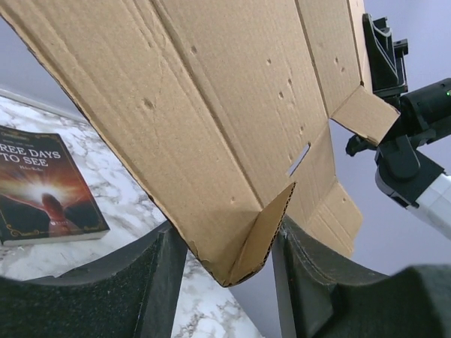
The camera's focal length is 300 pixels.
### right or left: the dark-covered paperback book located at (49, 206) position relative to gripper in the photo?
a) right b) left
b

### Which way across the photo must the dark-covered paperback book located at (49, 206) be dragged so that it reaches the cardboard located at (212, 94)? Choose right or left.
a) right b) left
a

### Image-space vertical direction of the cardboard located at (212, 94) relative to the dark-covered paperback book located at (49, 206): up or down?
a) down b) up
b

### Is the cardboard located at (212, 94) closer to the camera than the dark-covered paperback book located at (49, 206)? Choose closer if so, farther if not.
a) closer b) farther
a

